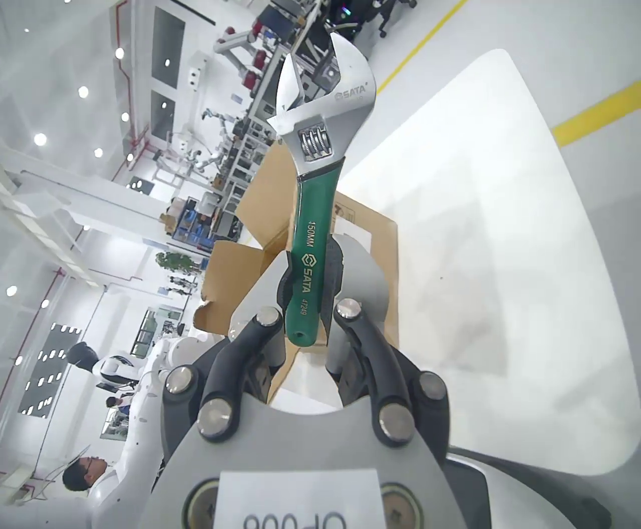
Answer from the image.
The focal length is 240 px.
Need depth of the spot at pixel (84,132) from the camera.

Approximately 14.7 ft.

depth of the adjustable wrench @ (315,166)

Approximately 0.4 ft.

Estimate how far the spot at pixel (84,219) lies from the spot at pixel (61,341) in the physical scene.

Approximately 10.2 ft.

